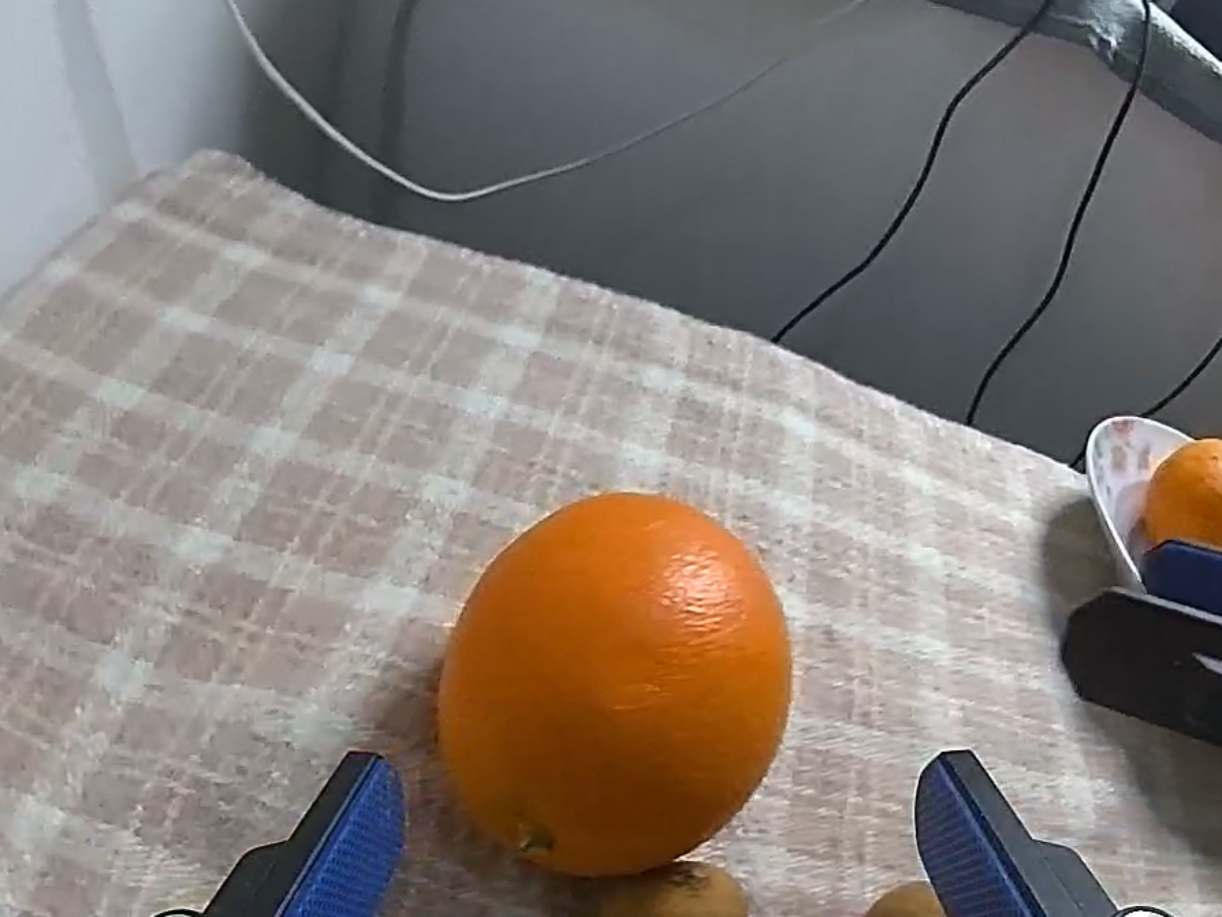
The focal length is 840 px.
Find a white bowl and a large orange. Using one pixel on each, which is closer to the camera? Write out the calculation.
White bowl: at (1128, 450), depth ≈ 31.0 cm
Large orange: at (619, 653), depth ≈ 12.9 cm
Comparison: 12.9 < 31.0
Closer to the camera: large orange
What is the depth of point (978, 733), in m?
0.215
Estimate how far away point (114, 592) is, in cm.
15.7
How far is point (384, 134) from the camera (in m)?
0.409
